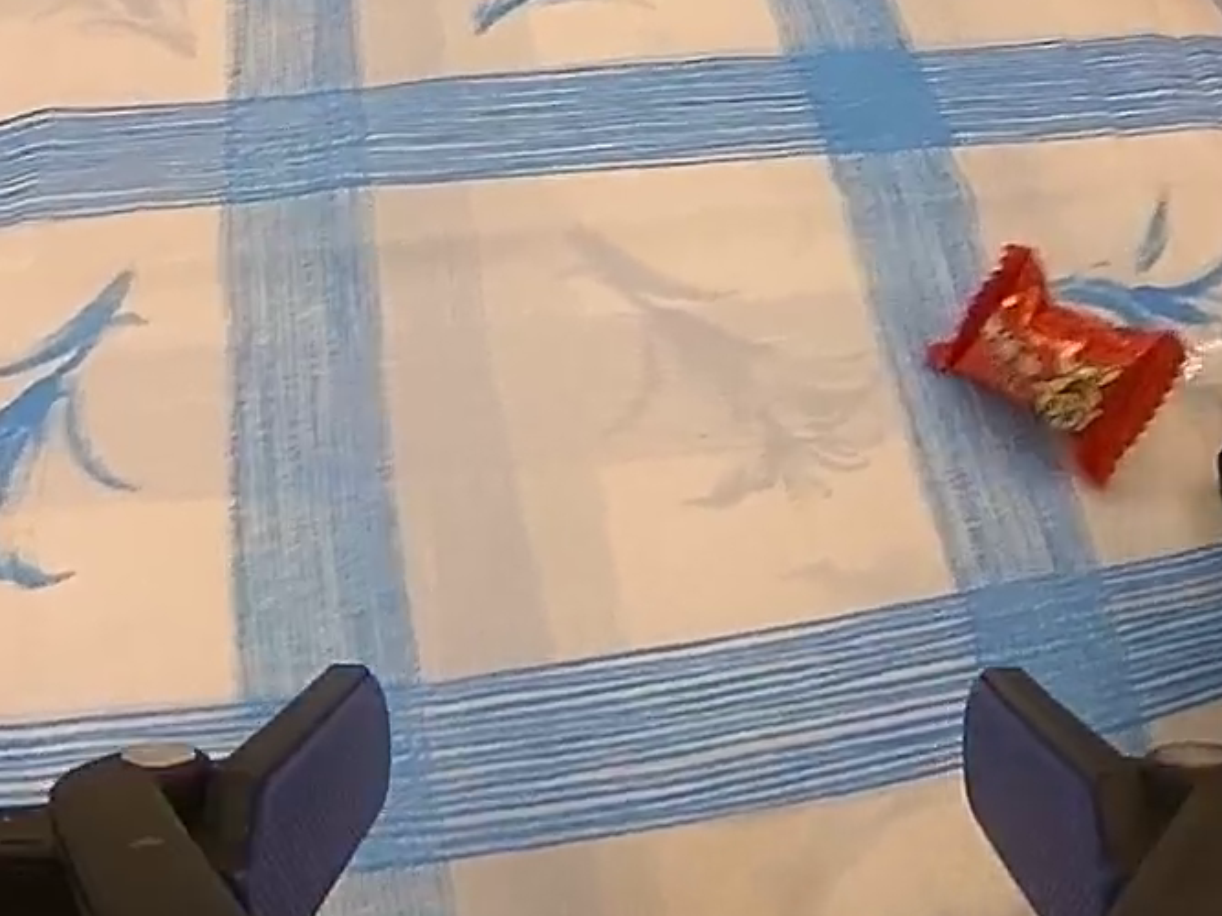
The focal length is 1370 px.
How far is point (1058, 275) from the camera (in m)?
0.255
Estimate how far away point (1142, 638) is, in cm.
21.6
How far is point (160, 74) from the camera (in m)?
0.255
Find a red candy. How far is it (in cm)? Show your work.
Location: (1096, 378)
Endpoints: (977, 293), (1150, 420)
Size in the image = √((1150 − 977)² + (420 − 293)²) = 215 px
True size ≈ 3.7 cm
Distance from the camera = focal length × true size / size in the image = 1370 × 3.7 / 215 = 23.6 cm
